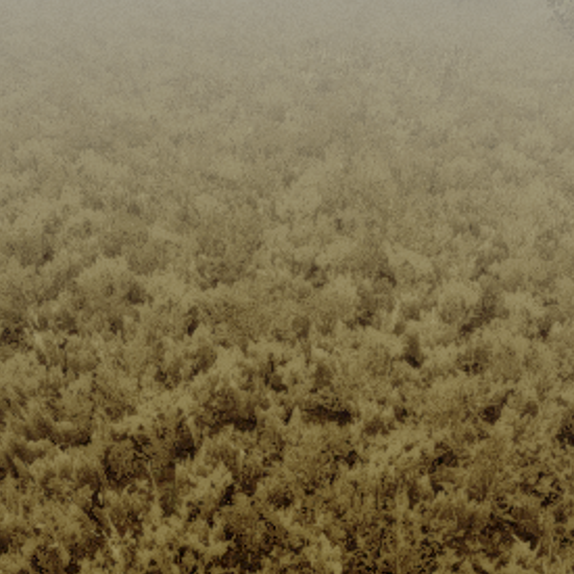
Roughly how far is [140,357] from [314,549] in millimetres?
2717

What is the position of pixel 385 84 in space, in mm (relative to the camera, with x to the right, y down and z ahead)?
(2004, -3884, 14726)

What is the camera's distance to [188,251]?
7780 millimetres

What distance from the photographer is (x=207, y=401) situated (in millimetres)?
5752

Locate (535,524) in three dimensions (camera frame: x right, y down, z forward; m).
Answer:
(1.74, 1.67, 4.41)

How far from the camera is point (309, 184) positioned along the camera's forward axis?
9.65 meters

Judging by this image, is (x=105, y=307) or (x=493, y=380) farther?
(x=105, y=307)

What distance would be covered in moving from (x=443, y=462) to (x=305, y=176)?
5579 mm

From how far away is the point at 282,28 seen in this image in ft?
76.5

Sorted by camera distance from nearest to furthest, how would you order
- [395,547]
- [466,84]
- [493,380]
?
[395,547]
[493,380]
[466,84]

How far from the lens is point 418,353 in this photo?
21.2 ft

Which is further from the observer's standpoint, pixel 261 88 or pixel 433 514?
pixel 261 88

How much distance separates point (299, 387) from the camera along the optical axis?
5.73m

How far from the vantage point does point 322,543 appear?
359cm

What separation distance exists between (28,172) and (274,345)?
6.60 meters

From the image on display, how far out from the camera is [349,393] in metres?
5.62

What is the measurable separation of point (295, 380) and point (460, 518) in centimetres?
222

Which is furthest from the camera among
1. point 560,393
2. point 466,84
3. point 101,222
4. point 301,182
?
point 466,84

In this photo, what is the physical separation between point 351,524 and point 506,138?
31.9ft

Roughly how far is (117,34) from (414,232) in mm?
18424

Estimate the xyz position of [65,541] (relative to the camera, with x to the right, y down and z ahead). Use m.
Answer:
(-1.40, 1.61, 3.98)

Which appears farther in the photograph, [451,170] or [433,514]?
[451,170]

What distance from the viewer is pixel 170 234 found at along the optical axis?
27.5 feet
